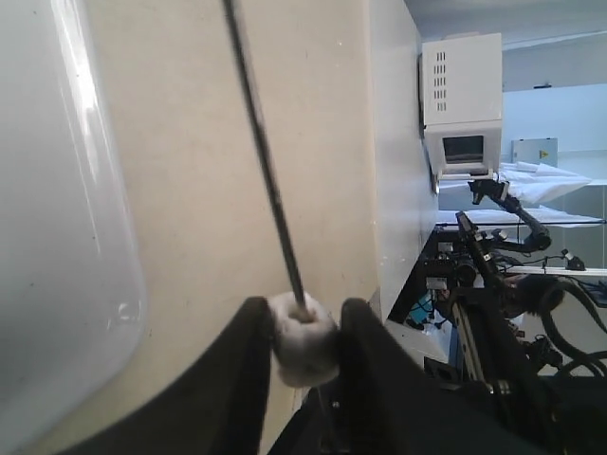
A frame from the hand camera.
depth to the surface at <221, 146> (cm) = 36.2
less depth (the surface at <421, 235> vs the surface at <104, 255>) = surface at <104, 255>
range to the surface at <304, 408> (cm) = 49.1
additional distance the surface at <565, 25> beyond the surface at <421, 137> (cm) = 32.9
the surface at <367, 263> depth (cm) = 81.7
